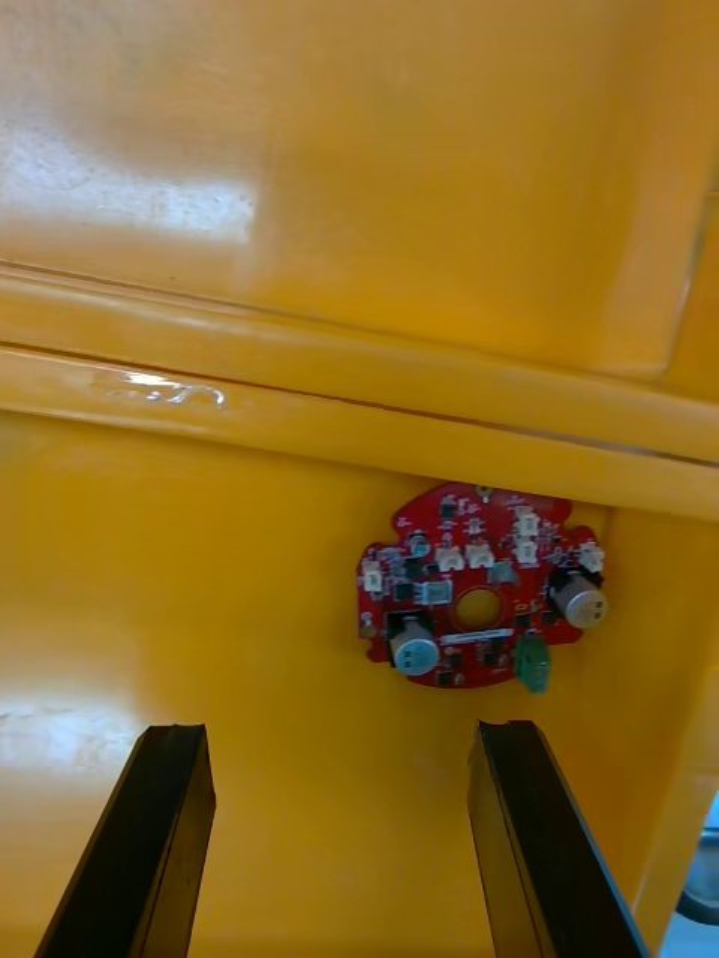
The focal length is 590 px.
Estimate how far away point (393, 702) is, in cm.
23.4
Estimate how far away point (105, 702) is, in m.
0.22
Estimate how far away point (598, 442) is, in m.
0.15
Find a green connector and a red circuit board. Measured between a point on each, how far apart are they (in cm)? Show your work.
Green connector: at (532, 663), depth ≈ 21.9 cm
Red circuit board: at (430, 533), depth ≈ 20.8 cm
Offset across the image ≈ 6.4 cm
Depth offset = 21.9 - 20.8 = 1.1 cm
Distance = sqrt(offset across the image^2 + depth offset^2) = sqrt(6.4^2 + 1.1^2) = 6.5 cm
